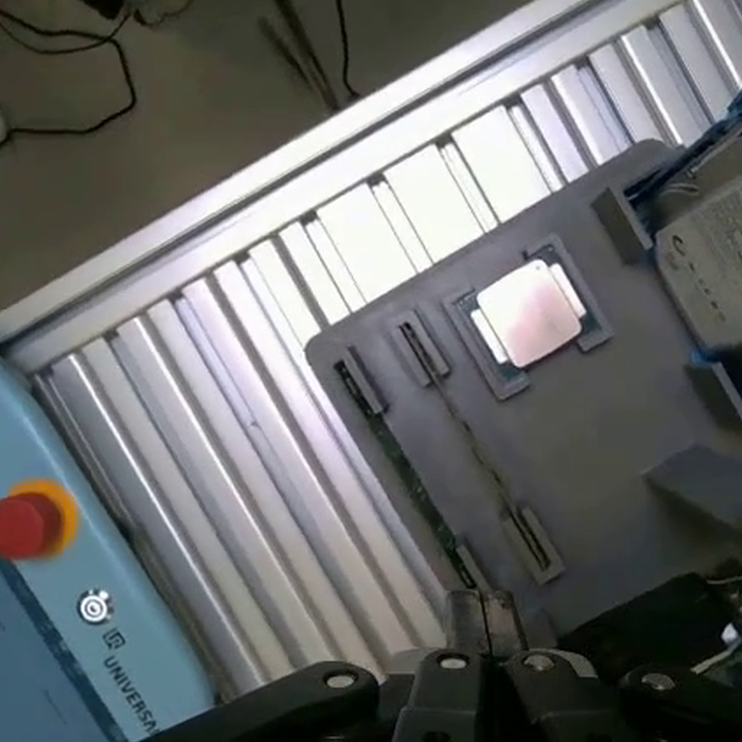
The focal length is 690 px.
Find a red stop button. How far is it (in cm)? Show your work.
Pixel: (25, 526)
Edge pixels: (23, 493), (23, 558)
Size in the image = 558 - 493 = 65 px
True size: about 2.9 cm
Depth = focal length * true size / size in the image = 690 * 2.9 / 65 = 30.8 cm
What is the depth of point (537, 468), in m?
0.350
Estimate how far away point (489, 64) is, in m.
0.354
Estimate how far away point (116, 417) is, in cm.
36.4
